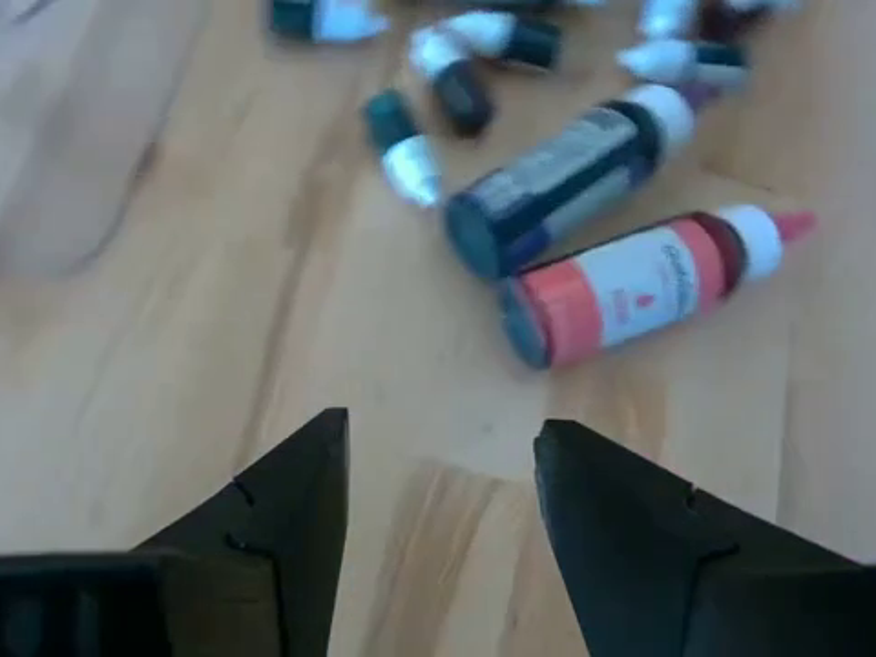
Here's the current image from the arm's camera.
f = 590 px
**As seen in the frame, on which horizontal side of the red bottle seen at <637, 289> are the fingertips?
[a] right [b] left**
b

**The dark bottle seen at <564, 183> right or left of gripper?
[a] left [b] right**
b

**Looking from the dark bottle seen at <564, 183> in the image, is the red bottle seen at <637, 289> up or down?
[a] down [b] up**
a

